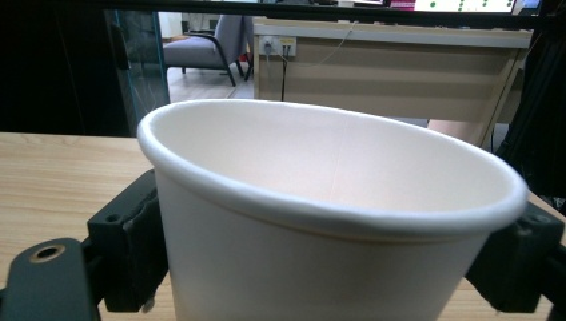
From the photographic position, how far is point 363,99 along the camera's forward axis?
145.4cm

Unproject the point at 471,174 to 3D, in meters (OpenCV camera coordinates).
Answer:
(0.050, 0.004, 0.075)

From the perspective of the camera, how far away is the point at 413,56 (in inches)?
53.07

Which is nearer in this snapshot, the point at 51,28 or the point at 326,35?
the point at 51,28

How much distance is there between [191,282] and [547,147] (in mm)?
1441

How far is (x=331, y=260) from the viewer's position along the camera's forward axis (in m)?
0.046

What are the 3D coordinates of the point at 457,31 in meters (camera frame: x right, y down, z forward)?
(0.768, -0.564, 1.262)

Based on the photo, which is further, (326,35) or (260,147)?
(326,35)

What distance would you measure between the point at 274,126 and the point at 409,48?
1446 millimetres

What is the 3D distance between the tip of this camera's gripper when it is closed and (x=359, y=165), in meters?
0.022

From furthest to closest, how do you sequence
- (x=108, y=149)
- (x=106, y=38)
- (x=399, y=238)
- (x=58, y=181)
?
(x=106, y=38)
(x=108, y=149)
(x=58, y=181)
(x=399, y=238)

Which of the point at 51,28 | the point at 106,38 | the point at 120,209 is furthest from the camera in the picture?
the point at 106,38

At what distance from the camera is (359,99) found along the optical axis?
1454mm

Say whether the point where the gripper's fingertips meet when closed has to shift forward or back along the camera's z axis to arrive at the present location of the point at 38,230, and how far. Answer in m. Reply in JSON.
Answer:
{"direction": "forward", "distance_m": 0.087}

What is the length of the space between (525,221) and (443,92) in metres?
1.596

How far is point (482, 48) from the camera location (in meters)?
1.325

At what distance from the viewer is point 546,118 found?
3.402 feet

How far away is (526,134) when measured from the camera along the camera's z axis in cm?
108.3

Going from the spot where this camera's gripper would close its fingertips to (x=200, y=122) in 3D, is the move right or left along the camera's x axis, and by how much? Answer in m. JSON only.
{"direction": "left", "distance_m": 0.033}

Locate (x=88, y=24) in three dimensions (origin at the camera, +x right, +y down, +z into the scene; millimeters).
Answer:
(-743, -521, 1107)

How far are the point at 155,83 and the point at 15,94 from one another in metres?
0.677

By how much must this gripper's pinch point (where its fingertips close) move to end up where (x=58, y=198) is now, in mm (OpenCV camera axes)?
(-189, 24, 119)

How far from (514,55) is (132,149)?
1.665 m

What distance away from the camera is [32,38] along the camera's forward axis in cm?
105.1

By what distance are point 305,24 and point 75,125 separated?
3.541ft

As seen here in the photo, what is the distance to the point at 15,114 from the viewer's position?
1.168 m

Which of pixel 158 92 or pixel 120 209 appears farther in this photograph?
pixel 158 92
